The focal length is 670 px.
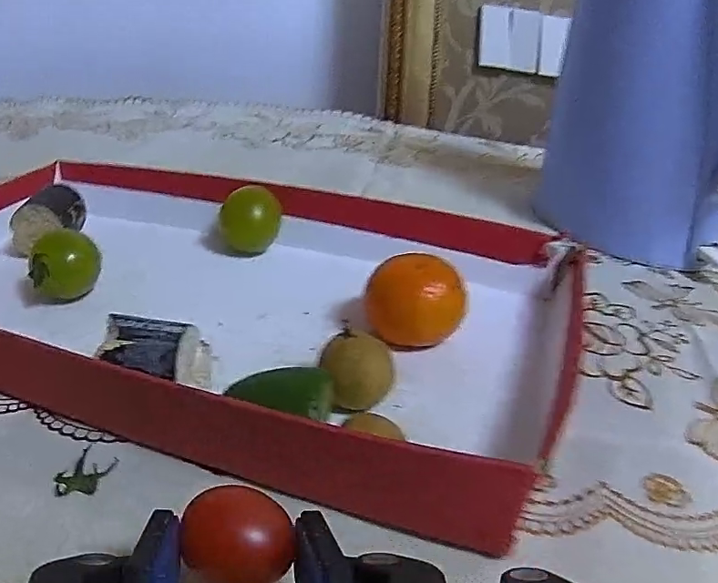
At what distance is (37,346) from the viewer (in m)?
0.208

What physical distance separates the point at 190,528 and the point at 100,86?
3.417 ft

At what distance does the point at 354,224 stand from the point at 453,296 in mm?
99

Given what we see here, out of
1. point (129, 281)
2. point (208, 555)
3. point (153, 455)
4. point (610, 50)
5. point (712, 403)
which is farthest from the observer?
point (610, 50)

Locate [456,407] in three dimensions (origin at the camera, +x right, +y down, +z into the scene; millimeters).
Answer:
(38, 43, 257)

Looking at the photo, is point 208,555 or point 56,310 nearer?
point 208,555

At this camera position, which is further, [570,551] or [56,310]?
[56,310]

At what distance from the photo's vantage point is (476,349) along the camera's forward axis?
0.973 ft

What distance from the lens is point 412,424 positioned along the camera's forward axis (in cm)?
24.5

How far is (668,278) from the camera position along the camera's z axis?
410 mm

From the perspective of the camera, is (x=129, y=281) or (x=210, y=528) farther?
(x=129, y=281)

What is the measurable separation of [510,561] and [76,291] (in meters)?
0.220

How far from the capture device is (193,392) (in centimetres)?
19.2

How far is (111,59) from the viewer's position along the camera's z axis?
99.9 cm

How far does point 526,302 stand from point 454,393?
9.3 cm

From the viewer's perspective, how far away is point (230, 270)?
0.344 metres

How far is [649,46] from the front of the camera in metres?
0.383

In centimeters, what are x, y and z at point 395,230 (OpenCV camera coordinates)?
(2.0, -3.2, 35.9)

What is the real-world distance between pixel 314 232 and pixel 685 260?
250 millimetres

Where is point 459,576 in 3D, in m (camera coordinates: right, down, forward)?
(0.031, 0.079, 0.181)

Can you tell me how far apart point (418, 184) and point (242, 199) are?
202mm

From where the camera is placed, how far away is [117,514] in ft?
0.614

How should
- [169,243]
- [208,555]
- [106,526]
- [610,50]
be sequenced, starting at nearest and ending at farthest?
1. [208,555]
2. [106,526]
3. [169,243]
4. [610,50]
